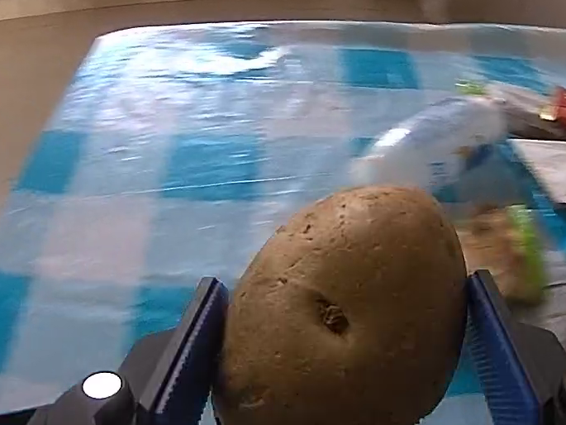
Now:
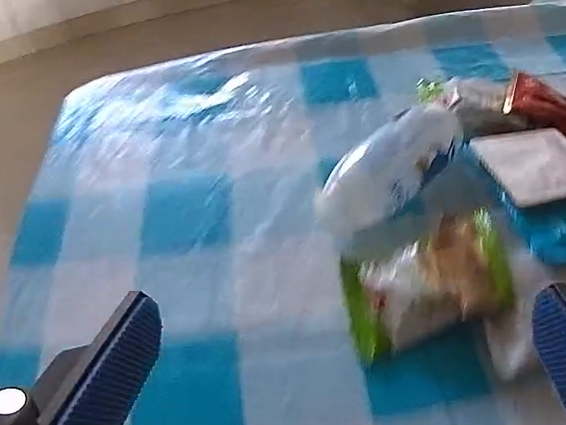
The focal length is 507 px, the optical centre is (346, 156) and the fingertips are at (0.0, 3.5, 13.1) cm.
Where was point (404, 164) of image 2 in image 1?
[448, 148]
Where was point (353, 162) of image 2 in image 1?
[397, 137]
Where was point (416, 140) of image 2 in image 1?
[462, 127]
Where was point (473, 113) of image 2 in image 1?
[514, 115]
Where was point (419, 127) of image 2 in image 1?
[467, 115]
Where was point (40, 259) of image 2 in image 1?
[49, 188]
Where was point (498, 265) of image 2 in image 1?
[534, 259]
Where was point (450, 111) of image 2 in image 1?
[495, 107]
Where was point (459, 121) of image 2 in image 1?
[503, 118]
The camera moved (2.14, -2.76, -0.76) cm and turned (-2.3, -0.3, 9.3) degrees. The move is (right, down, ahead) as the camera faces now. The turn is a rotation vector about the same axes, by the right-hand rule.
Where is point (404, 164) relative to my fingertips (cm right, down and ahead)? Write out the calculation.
Same point in image 1: (448, 148)
Lens distortion: small
With the camera's turn undone = (448, 148) rotated by (2.3, 0.3, -9.3) degrees = (447, 111)
Shift in y = 111 - 164 = -53 px
Pixels from centre = 111 - 156 = -45 px
Depth = (focal length * move down - pixels from centre * move ahead) / shift = (507 * (-2.76) - (-45) * (-0.76)) / (-53) = (-1399.32 - 34.2) / (-53) = -1433.52 / (-53) = 27.0 cm
Right of the camera = (x - centre x) * depth / focal length = (404 - 346) * 27.0 / 507 = 3.1 cm
Down from the camera = (y - centre y) * depth / focal length = (164 - 156) * 27.0 / 507 = 0.4 cm
From the fingertips = (right, down, depth) - fingertips = (3.1, 0.4, 27.0) - (0.0, 3.5, 13.1) = (3.1, -3.1, 13.9) cm
Is that point where the fingertips would close? no
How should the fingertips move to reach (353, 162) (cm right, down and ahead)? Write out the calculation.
Same point in image 1: (397, 137)
Lens distortion: small
With the camera's turn undone = (397, 137) rotated by (2.3, 0.3, -9.3) degrees = (394, 108)
Shift in y = 108 - 162 = -54 px
Pixels from centre = 108 - 156 = -48 px
Depth = (focal length * move down - pixels from centre * move ahead) / shift = (507 * (-2.76) - (-48) * (-0.76)) / (-54) = (-1399.32 - 36.48) / (-54) = -1435.8 / (-54) = 26.6 cm
Right of the camera = (x - centre x) * depth / focal length = (353 - 346) * 26.6 / 507 = 0.4 cm
Down from the camera = (y - centre y) * depth / focal length = (162 - 156) * 26.6 / 507 = 0.3 cm
From the fingertips = (right, down, depth) - fingertips = (0.4, 0.3, 26.6) - (0.0, 3.5, 13.1) = (0.4, -3.2, 13.5) cm
Is that point where the fingertips would close? no
